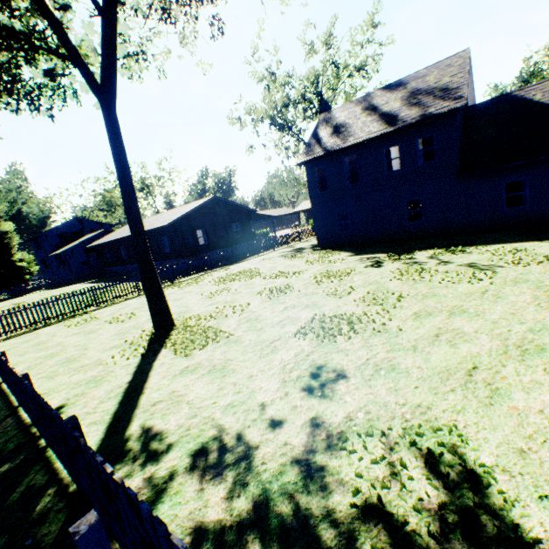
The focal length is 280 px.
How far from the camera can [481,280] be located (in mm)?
8240

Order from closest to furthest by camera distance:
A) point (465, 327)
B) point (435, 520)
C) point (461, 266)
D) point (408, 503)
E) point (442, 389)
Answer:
point (435, 520), point (408, 503), point (442, 389), point (465, 327), point (461, 266)

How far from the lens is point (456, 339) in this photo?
540 centimetres

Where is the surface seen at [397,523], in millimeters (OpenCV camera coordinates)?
(1119, 2264, 2536)

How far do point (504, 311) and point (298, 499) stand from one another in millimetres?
5957

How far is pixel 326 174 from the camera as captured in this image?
69.9 ft

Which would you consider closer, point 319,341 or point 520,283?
point 319,341

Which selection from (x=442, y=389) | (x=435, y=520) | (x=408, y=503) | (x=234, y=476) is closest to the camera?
(x=435, y=520)

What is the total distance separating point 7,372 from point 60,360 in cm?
307

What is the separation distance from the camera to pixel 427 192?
57.8 ft

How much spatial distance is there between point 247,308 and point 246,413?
583 centimetres

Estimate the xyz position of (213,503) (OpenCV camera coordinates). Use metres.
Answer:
(-0.67, 2.52, 3.06)

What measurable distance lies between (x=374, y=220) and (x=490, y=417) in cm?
1806

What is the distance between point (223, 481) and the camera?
3.31 meters

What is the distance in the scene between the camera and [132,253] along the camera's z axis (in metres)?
33.5

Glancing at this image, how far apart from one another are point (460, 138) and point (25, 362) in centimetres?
2375

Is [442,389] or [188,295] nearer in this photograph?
[442,389]

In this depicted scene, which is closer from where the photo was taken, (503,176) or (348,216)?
(503,176)

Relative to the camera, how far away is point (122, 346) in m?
8.72

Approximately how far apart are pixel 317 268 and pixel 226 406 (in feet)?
36.2

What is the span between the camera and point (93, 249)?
41822mm

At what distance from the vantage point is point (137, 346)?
336 inches

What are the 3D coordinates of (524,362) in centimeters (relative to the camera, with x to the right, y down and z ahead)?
(388, 137, 435)
